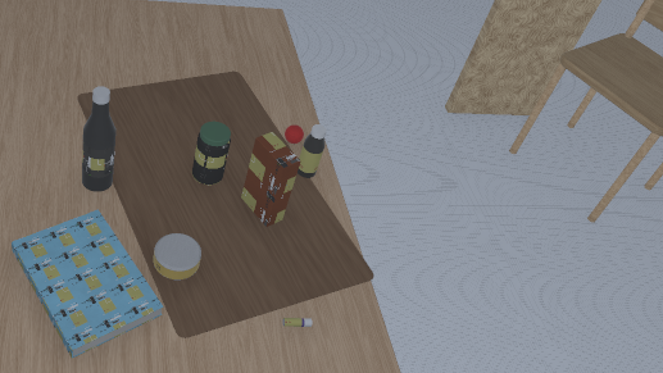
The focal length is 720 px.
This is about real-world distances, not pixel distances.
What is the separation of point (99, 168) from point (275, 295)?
0.407 metres

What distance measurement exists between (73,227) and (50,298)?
0.503 ft

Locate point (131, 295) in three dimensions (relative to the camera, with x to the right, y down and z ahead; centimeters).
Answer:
(-34.0, 18.6, 120.4)

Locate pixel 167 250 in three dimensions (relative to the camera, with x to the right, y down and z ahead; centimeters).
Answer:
(-29.5, 11.6, 127.3)

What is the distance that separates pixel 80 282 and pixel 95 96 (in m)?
0.322

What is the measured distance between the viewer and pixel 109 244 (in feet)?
4.141

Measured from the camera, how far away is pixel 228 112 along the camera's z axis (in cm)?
162.5

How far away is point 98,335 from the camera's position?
113.8cm

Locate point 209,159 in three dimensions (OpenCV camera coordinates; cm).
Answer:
(-24.0, -5.3, 139.4)

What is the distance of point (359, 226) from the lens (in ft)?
7.855

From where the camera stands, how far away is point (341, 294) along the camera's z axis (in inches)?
53.37

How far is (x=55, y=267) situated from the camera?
47.26 inches

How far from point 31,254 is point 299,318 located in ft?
1.576

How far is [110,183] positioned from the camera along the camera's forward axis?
54.31 inches

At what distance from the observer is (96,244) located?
1.255 meters

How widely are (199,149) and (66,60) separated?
1.556ft

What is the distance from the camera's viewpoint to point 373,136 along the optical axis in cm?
273.2
